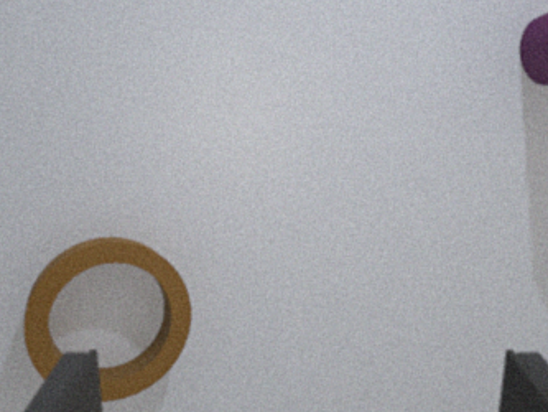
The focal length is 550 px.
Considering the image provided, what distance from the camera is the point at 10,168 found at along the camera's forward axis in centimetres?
33.8

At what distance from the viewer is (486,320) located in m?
0.51

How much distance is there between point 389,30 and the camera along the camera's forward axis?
0.44 metres

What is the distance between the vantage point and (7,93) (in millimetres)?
334

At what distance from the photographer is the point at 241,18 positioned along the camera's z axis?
1.275 ft

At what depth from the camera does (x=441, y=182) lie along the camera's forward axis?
1.546 feet
